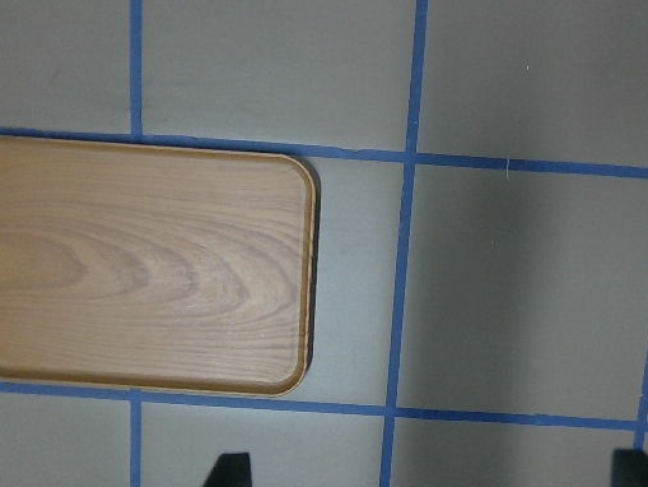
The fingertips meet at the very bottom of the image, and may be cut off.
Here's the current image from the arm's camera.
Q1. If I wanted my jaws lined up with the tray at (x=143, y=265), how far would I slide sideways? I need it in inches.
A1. Just about 9.0 inches to the left.

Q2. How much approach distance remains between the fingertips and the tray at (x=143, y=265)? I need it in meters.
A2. About 0.377 meters.

